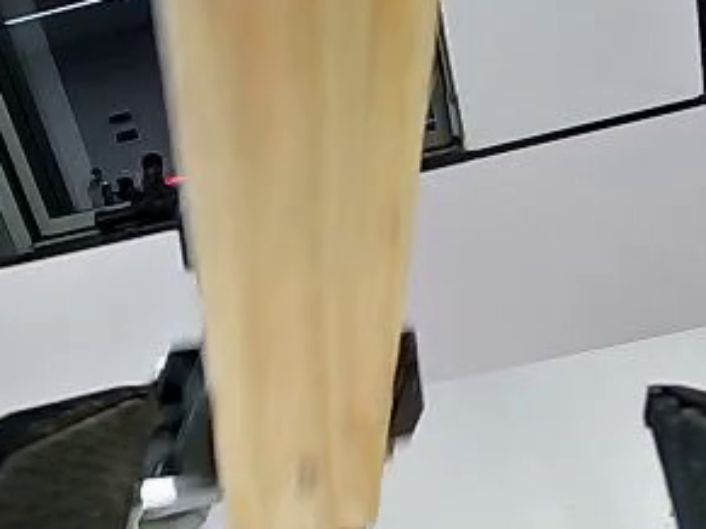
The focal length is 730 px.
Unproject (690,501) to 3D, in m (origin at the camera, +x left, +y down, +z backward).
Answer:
(-0.042, 0.029, -0.086)

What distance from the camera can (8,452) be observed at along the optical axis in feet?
0.240

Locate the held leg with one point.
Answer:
(299, 105)

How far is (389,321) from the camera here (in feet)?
0.399

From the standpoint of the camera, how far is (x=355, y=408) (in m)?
0.126

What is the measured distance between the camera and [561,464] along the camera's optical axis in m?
0.626

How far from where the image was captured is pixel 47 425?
8.0cm

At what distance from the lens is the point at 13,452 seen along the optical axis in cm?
7.3

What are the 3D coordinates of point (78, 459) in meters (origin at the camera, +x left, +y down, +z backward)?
(0.030, 0.022, -0.083)

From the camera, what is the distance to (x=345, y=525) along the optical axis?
12.9 centimetres

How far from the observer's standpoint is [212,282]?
11.8 centimetres
